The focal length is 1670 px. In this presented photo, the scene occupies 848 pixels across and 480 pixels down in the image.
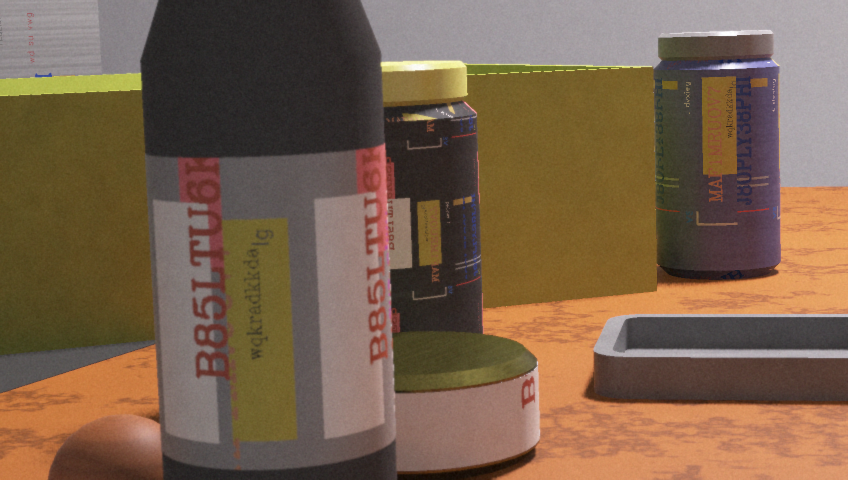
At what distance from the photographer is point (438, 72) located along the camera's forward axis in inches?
24.16

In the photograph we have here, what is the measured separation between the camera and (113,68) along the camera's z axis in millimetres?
3949

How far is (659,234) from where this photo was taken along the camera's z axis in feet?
3.099

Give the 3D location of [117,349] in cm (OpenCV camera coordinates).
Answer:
(-14.3, 5.1, 77.7)

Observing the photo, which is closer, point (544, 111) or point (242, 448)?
point (242, 448)

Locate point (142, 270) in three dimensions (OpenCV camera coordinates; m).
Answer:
(-0.134, 0.015, 0.792)

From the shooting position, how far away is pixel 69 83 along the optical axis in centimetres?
115.9

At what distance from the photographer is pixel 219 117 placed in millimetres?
389

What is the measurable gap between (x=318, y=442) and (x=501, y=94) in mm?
470

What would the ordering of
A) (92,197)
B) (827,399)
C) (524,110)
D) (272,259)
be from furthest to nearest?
(524,110)
(92,197)
(827,399)
(272,259)

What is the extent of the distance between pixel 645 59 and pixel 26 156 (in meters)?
2.473

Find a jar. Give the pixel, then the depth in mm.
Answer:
(717, 155), 911 mm

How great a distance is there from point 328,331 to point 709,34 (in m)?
0.555

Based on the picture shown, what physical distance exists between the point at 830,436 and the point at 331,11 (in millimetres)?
268

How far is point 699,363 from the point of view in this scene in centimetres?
63.2

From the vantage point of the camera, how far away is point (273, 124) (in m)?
0.389

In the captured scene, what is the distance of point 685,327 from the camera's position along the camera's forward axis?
28.34 inches
